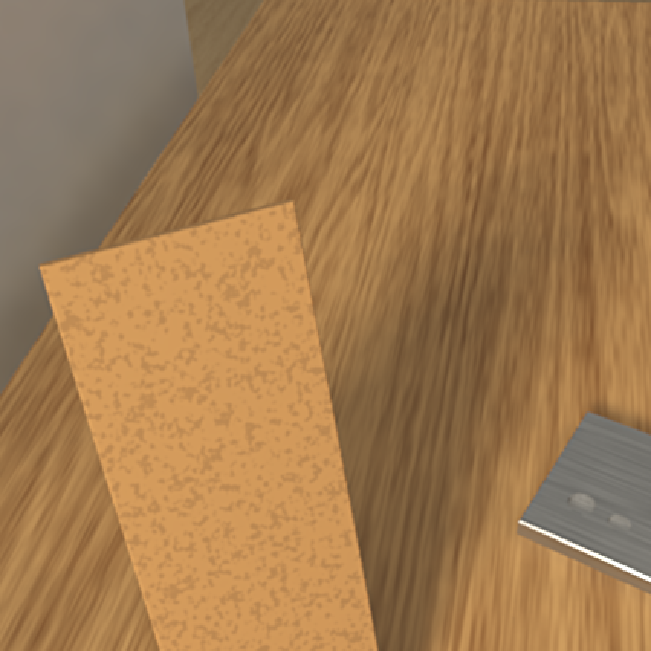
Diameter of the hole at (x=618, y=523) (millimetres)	12 mm
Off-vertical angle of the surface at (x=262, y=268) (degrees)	21°
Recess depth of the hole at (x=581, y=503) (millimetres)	5 mm
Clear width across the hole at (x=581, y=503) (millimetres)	15 mm
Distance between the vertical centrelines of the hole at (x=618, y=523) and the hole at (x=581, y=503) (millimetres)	21 mm
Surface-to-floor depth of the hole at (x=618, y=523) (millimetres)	3 mm
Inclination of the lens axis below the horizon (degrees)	40°
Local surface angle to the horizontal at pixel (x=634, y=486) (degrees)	0°
